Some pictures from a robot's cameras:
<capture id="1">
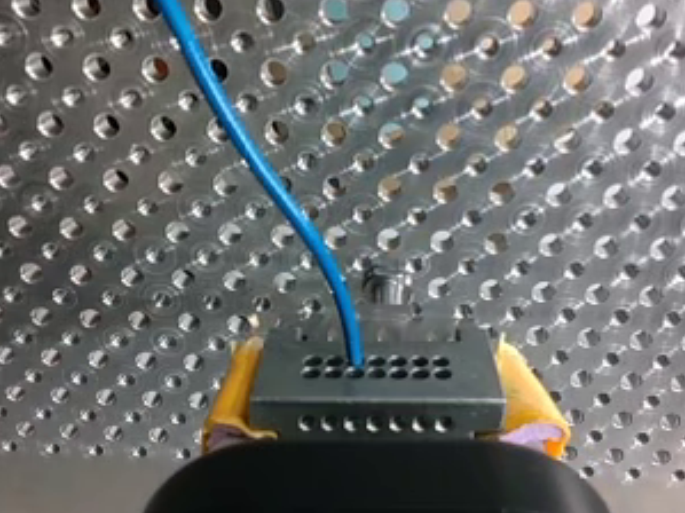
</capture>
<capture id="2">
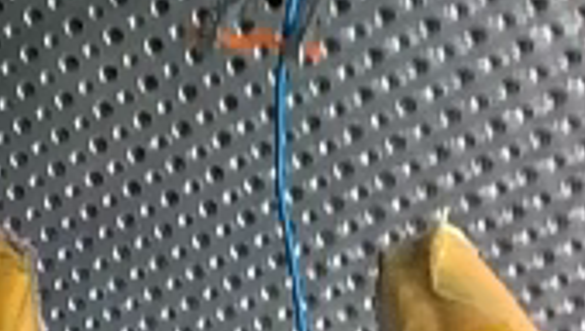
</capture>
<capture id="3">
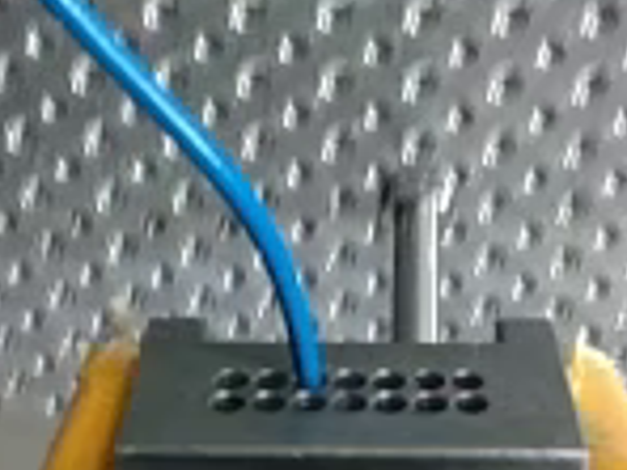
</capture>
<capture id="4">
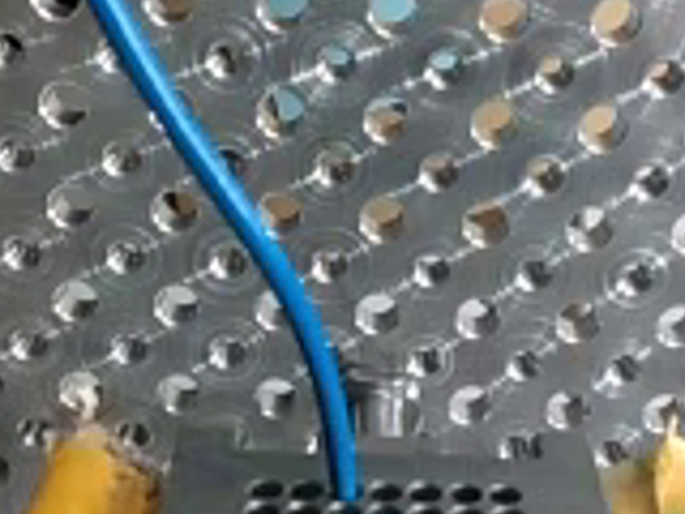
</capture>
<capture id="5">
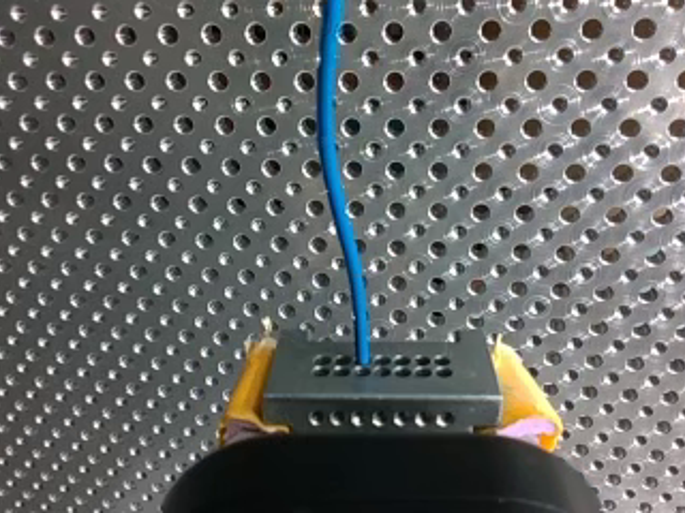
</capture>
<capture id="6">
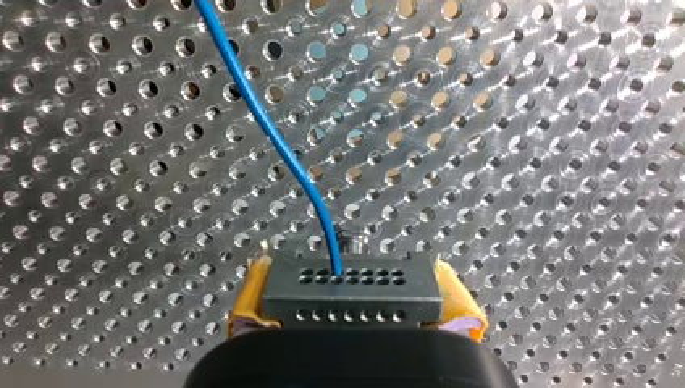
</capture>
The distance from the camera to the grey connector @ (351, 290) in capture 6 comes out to 4.4 inches.
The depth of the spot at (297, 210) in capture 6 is 10.2 inches.
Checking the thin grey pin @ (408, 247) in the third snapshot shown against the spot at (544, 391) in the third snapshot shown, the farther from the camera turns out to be the thin grey pin @ (408, 247) in the third snapshot shown.
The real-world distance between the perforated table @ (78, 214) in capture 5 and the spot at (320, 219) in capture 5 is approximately 5.1 inches.
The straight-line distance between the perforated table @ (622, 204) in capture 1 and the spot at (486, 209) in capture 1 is 1.9 inches.
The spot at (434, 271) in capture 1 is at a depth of 10.4 inches.
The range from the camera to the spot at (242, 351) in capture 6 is 3.2 inches.
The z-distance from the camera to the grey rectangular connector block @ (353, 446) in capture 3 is 4.3 inches.
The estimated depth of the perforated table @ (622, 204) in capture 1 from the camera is 9.7 inches.
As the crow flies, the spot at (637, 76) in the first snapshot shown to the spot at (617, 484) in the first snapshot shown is 7.1 inches.
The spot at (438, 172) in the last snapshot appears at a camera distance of 9.8 inches.
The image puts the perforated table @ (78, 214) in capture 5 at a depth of 13.6 inches.
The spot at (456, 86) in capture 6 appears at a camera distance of 9.1 inches.
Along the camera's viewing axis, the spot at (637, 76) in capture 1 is 8.9 inches out.
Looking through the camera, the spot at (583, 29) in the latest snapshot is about 8.7 inches away.
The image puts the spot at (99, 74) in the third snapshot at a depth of 12.3 inches.
